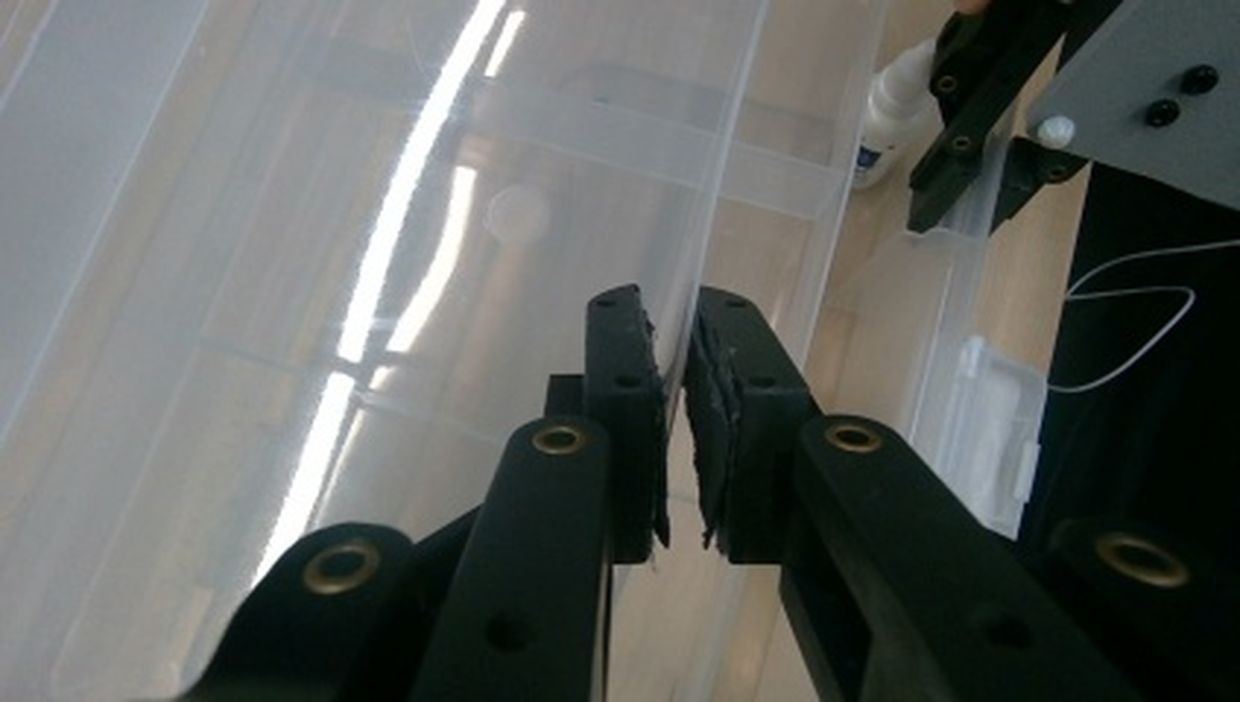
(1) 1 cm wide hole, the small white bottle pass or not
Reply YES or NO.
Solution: NO
